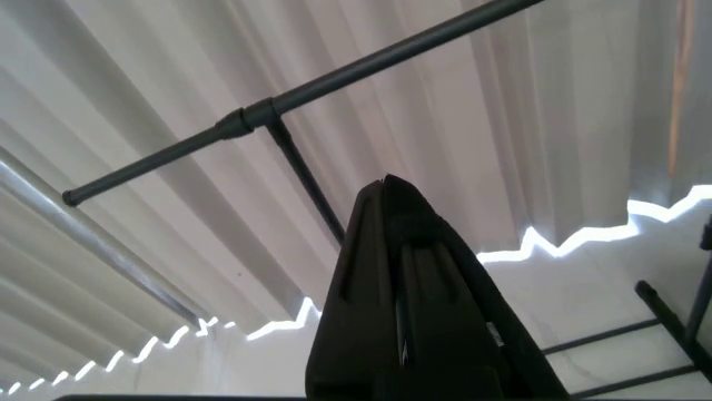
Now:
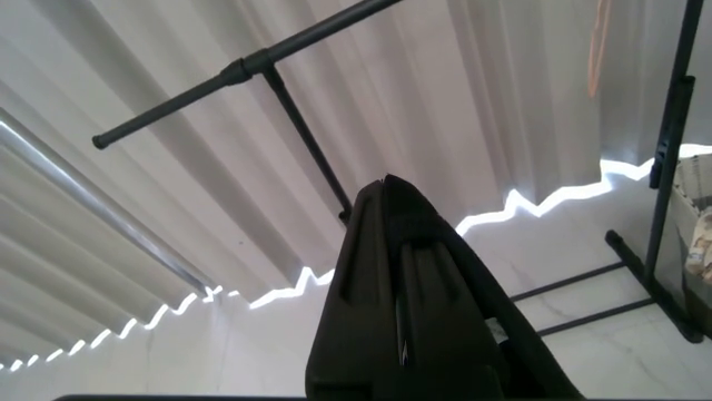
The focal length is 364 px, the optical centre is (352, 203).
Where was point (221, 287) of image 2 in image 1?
[217, 319]
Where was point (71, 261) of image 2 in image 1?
[56, 291]
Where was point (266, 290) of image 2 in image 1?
[264, 321]
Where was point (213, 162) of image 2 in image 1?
[210, 194]
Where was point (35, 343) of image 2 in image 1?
[17, 372]
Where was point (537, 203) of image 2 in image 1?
[558, 244]
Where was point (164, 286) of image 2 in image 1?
[154, 319]
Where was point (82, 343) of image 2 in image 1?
[66, 375]
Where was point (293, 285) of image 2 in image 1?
[293, 318]
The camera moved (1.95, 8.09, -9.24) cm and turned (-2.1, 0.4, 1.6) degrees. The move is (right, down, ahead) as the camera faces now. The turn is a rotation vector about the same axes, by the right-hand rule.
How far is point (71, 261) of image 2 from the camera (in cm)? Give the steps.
Match in image 1: (56, 291)
Lens distortion: small
With the camera's turn undone = (56, 291) rotated by (2.1, -0.4, -1.6) degrees = (57, 286)
Shift in y = 286 - 261 = 25 px
Pixels from centre = 286 - 203 = 83 px
Depth = (focal length * move down - pixels from centre * move ahead) / shift = (364 * 8.09 - 83 * (-9.24)) / 25 = (2944.76 - (-766.92)) / 25 = 3711.68 / 25 = 148.5 cm
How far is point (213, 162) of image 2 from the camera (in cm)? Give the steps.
Match in image 1: (210, 194)
Lens distortion: small
With the camera's turn undone = (210, 194) rotated by (2.1, -0.4, -1.6) degrees = (206, 185)
Shift in y = 185 - 162 = 23 px
Pixels from centre = 185 - 203 = -18 px
Depth = (focal length * move down - pixels from centre * move ahead) / shift = (364 * 8.09 - (-18) * (-9.24)) / 23 = (2944.76 - 166.32) / 23 = 2778.44 / 23 = 120.8 cm
